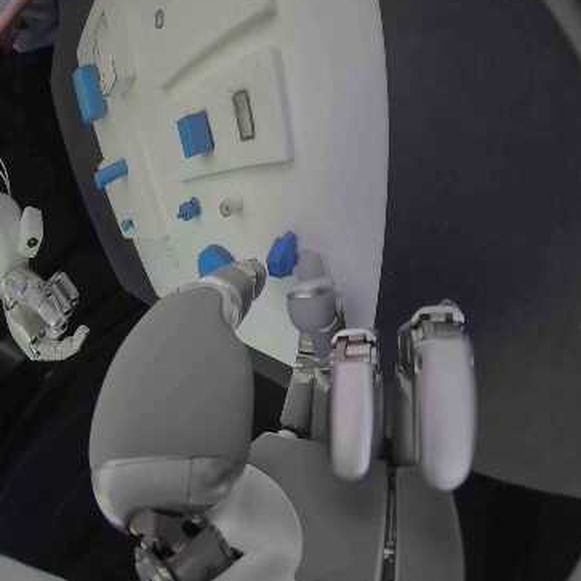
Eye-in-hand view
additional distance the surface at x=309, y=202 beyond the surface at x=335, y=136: 2.9 cm.
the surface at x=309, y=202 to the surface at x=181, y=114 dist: 11.3 cm.
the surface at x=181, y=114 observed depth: 13.4 cm.
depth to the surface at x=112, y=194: 24.7 cm.
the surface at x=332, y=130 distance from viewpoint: 10.5 cm.
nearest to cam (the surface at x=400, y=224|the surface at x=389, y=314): The surface at x=400, y=224.
